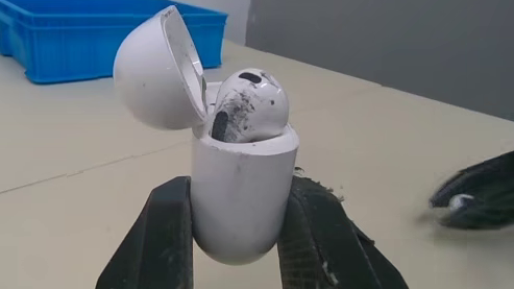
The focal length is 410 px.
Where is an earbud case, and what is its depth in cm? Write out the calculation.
Position in the image: (242, 187)
Opposite edges: (155, 15), (275, 242)
Size in pixels = sqrt((275 - 155)^2 + (242 - 15)^2) = 257 px
Physical size: about 4.9 cm
Distance = focal length * physical size / size in pixels = 410 * 4.9 / 257 = 7.8 cm
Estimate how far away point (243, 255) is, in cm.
8.1
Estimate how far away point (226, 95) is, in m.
0.074
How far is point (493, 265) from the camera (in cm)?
24.7
